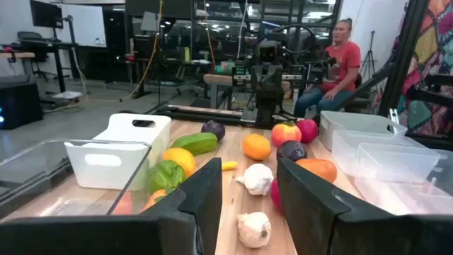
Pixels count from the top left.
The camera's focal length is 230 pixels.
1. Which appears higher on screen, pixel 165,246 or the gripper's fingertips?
the gripper's fingertips
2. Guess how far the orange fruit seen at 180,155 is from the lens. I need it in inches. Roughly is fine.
17
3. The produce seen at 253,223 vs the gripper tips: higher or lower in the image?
lower
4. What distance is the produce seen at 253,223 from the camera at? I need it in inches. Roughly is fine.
12
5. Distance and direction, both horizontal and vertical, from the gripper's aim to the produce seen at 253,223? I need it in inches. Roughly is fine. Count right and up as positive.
[1, -6]
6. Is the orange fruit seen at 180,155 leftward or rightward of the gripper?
left
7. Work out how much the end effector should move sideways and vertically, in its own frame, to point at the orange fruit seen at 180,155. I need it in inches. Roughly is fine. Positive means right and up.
[-4, -5]
